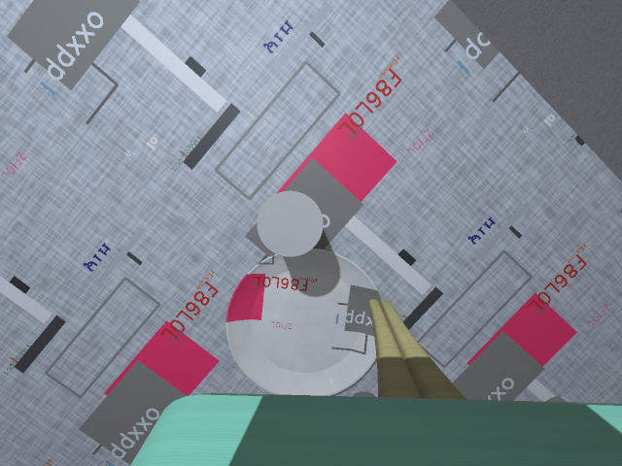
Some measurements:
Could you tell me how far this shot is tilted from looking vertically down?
7°
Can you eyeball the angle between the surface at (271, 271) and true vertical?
65°
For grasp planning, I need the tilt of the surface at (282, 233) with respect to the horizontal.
0°
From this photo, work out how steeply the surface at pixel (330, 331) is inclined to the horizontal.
0°
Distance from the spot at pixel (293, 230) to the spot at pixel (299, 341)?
0.15m
